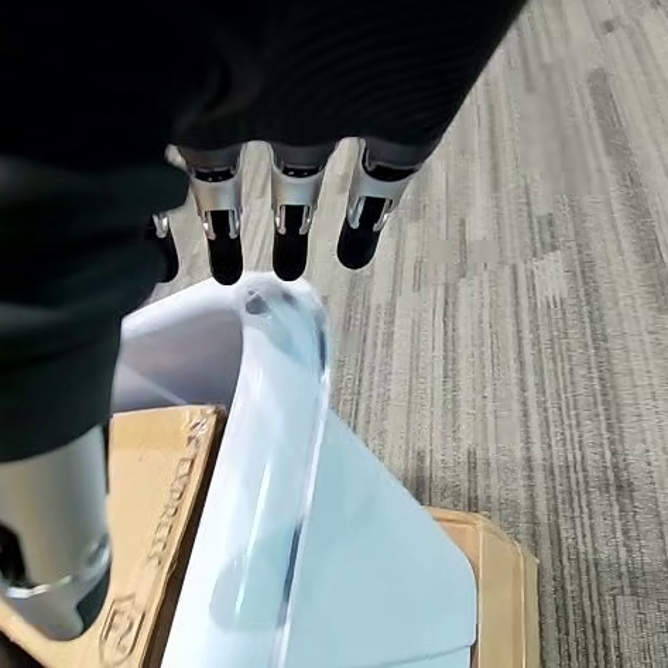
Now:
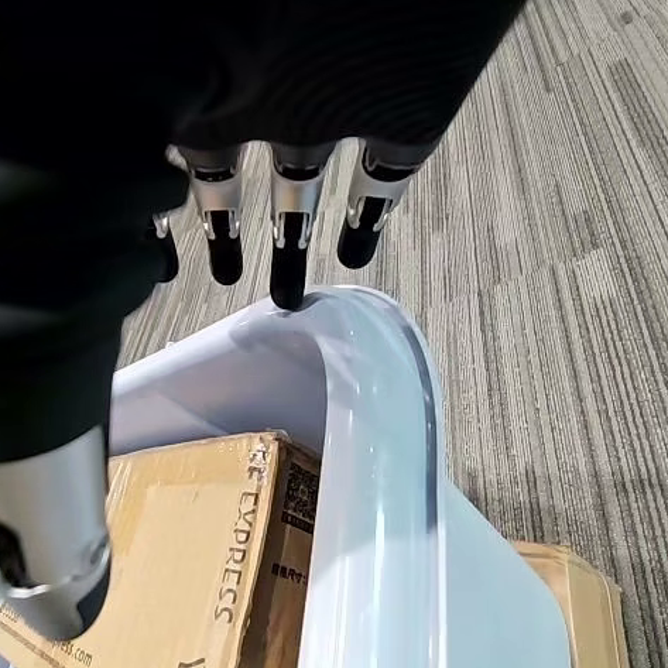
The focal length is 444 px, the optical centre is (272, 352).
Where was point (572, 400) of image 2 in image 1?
[516, 390]
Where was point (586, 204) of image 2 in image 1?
[551, 207]
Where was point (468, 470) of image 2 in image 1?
[418, 450]
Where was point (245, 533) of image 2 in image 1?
[178, 492]
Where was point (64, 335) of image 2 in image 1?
on the gripper
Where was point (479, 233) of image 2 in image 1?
[451, 227]
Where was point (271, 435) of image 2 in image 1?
[210, 409]
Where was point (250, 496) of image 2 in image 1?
[187, 461]
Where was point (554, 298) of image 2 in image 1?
[512, 295]
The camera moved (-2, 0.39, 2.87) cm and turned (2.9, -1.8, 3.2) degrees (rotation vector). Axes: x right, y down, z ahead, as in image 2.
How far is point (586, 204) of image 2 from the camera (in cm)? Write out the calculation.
In image 1: (551, 207)
Lens distortion: small
Corrected for the turn = (551, 207) rotated by (-2.9, 1.8, -3.2) degrees = (558, 213)
Shift in x = 558 - 586 = -28 px
Pixels from centre = 558 - 272 = 286 px
Depth = (focal length * move right - pixels from centre * move ahead) / shift = (444 * (-2) - 286 * 2.87) / (-28) = (-888 - 820.82) / (-28) = -1708.82 / (-28) = 61.0 cm
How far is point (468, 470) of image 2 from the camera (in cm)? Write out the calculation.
In image 1: (418, 450)
Lens distortion: small
Corrected for the turn = (418, 450) rotated by (-2.9, 1.8, -3.2) degrees = (442, 466)
Shift in x = 442 - 468 = -26 px
Pixels from centre = 442 - 272 = 170 px
Depth = (focal length * move right - pixels from centre * move ahead) / shift = (444 * (-2) - 170 * 2.87) / (-26) = (-888 - 487.9) / (-26) = -1375.9 / (-26) = 52.9 cm
